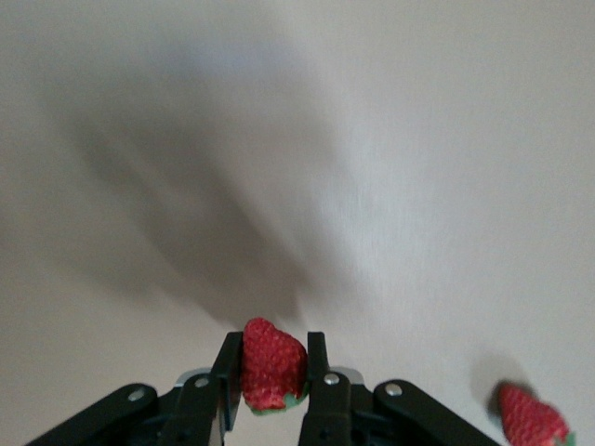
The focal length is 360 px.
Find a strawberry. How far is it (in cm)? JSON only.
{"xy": [271, 365], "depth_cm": 13.2}
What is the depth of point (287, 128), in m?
0.166
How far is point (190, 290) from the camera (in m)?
0.180
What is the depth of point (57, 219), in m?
0.170
